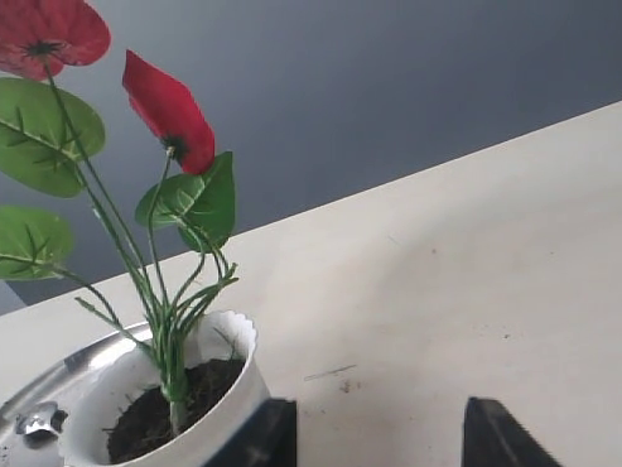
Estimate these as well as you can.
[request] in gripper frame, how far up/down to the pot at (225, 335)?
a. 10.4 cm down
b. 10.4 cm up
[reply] a
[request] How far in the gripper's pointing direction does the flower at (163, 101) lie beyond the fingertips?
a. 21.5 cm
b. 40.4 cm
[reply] b
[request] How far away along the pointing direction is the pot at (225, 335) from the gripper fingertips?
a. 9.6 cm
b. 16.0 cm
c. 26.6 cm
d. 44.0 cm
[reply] c
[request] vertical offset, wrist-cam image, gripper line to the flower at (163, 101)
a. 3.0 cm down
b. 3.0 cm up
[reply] b
